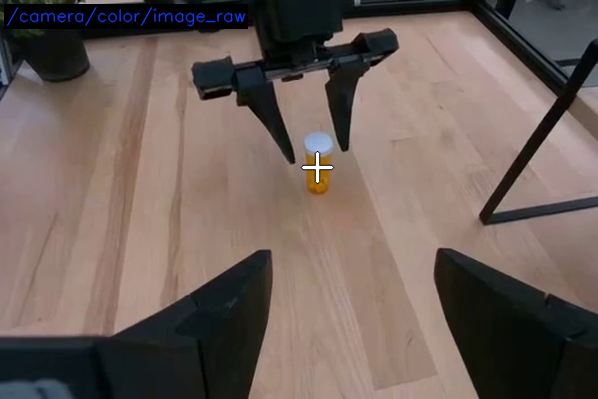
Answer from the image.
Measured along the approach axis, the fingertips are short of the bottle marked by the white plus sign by 22.7 cm.
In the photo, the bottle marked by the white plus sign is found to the left of the gripper.
